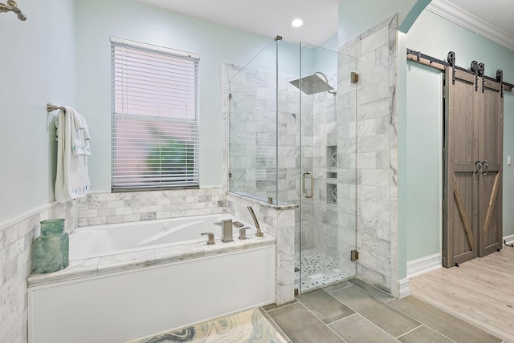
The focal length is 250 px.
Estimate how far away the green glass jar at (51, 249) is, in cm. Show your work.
Edge pixels: (50, 219), (50, 272)
Real size: about 31.6 cm
Apparent size = 272 - 219 = 53 px
Depth = focal length * real size / apparent size = 250 * 31.6 / 53 = 149.1 cm
